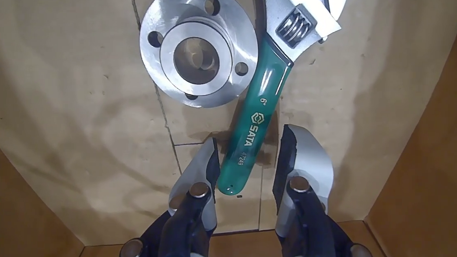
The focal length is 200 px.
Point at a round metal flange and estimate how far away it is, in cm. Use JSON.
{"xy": [198, 40], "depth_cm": 8.9}
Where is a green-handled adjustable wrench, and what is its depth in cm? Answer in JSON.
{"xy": [301, 17], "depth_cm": 8.1}
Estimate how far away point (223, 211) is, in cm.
16.9
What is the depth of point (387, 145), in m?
0.143
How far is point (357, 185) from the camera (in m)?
0.165
